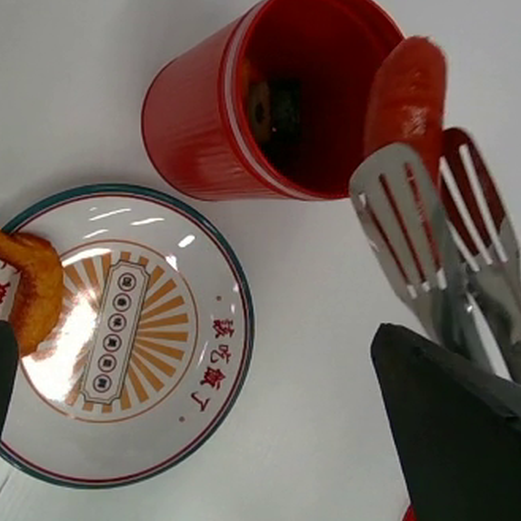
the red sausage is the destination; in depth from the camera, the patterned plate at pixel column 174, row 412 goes closer
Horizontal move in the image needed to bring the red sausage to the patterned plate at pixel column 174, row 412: left.
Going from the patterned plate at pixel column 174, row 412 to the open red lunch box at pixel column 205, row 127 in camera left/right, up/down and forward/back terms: 2 cm right, 18 cm up and 11 cm back.
